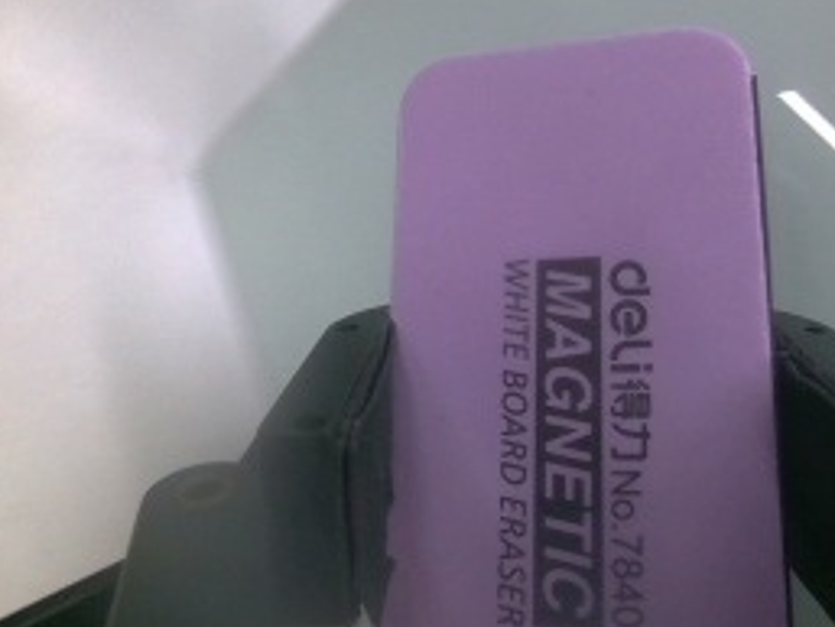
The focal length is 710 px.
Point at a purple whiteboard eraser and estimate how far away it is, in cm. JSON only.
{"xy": [589, 589], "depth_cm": 7.5}
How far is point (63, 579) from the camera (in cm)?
12.3
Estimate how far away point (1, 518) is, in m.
0.125
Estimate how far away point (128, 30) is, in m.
0.228
